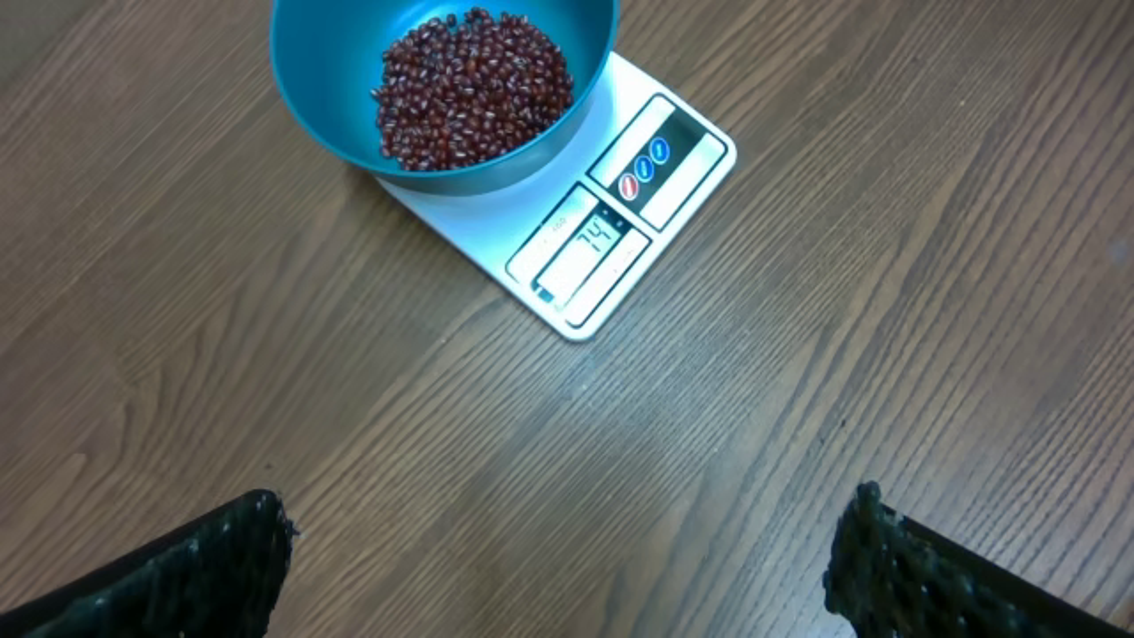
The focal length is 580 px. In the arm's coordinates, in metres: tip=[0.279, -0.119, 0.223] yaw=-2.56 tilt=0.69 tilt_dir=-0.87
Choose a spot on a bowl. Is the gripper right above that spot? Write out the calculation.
Bowl: pixel (319, 89)
Spot straight below the gripper: (604, 475)
Error right in the image ≈ -0.144 m
Error up in the image ≈ 0.192 m
Image right, in the arm's axes = (cos(yaw), sin(yaw)) = (cos(-2.56), sin(-2.56)) = (-0.836, -0.549)
Image up, in the arm's axes = (-sin(yaw), cos(yaw)) = (0.549, -0.836)
Move = error right × image right + error up × image up = -0.144 × (-0.836, -0.549) + 0.192 × (0.549, -0.836) = (0.226, -0.081) m
Goal = tip + move = (0.279, -0.119) + (0.226, -0.081) = (0.505, -0.200) m
Length of the move = √(0.226² + (-0.081)²) = 0.240 m
Lined up (within 0.02 m)? 0.240 ≥ 0.02, so no
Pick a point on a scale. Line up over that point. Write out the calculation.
Scale: pixel (619, 211)
Spot straight below the gripper: (604, 475)
Error right in the image ≈ 0.009 m
Error up in the image ≈ 0.146 m
Image right, in the arm's axes = (cos(yaw), sin(yaw)) = (cos(-2.56), sin(-2.56)) = (-0.836, -0.549)
Image up, in the arm's axes = (-sin(yaw), cos(yaw)) = (0.549, -0.836)
Move = error right × image right + error up × image up = 0.009 × (-0.836, -0.549) + 0.146 × (0.549, -0.836) = (0.073, -0.127) m
Goal = tip + move = (0.279, -0.119) + (0.073, -0.127) = (0.352, -0.246) m
Length of the move = √(0.073² + (-0.127)²) = 0.146 m
Lined up before the move (within 0.02 m)? 0.146 ≥ 0.02, so no
